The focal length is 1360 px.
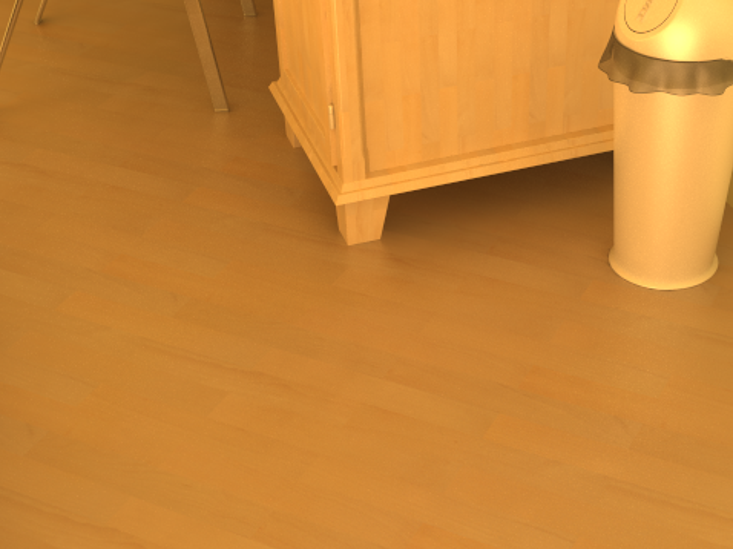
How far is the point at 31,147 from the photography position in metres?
2.81

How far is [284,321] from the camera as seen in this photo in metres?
2.26

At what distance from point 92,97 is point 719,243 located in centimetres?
139

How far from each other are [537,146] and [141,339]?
781mm

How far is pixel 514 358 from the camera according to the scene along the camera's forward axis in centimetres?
214

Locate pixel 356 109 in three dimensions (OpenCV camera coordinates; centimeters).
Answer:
(-2, -27, 230)

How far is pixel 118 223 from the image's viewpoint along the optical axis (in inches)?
100

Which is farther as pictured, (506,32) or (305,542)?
(506,32)

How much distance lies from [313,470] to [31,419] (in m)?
0.46

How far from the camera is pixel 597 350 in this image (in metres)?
2.15

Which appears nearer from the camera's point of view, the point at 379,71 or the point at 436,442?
the point at 436,442

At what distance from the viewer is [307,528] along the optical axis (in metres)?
1.84

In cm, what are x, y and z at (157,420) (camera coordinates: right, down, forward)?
(-32, 22, 206)

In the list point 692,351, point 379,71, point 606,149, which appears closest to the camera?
point 692,351

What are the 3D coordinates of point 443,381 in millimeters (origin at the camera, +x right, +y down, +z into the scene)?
(120, 165, 2101)

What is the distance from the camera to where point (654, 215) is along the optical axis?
221 centimetres

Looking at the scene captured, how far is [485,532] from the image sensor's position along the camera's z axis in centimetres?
182

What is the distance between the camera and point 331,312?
227 cm

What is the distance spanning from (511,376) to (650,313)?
0.28 metres

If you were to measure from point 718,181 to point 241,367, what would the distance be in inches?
31.9

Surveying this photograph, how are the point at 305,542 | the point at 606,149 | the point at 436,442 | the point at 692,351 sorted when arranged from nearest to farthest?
the point at 305,542 < the point at 436,442 < the point at 692,351 < the point at 606,149

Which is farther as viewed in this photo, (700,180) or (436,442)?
(700,180)

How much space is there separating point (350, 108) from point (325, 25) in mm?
141
